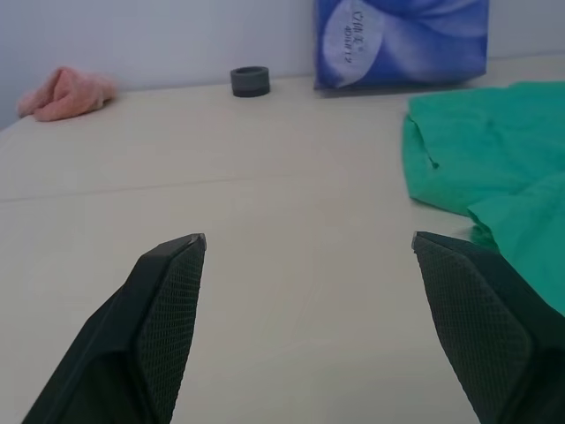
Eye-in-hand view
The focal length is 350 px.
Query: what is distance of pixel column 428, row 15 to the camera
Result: 0.494 m
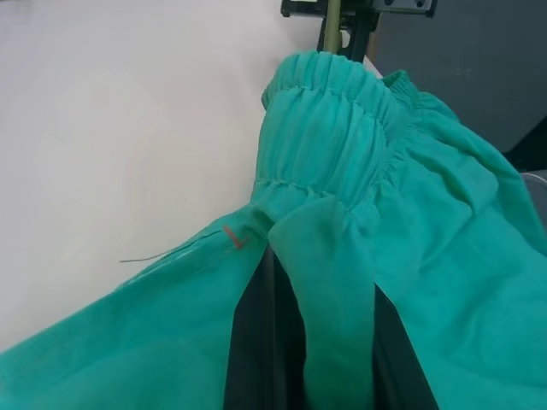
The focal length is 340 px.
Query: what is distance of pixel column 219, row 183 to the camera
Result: 0.234 m
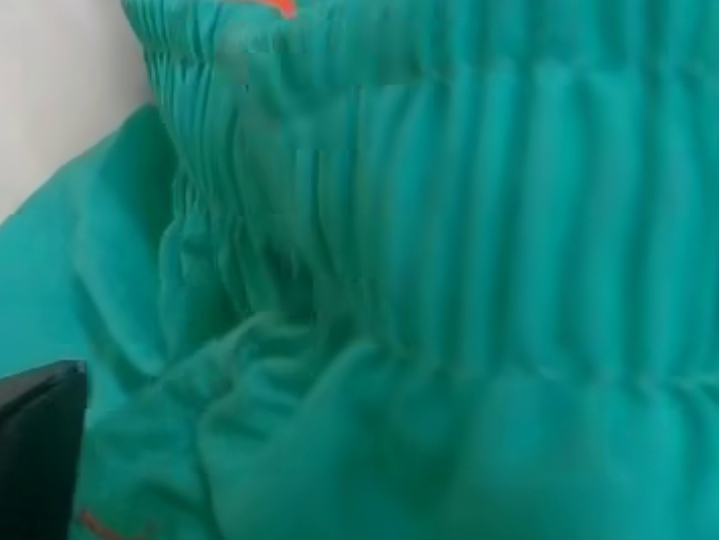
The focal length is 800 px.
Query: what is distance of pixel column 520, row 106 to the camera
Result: 0.066 m
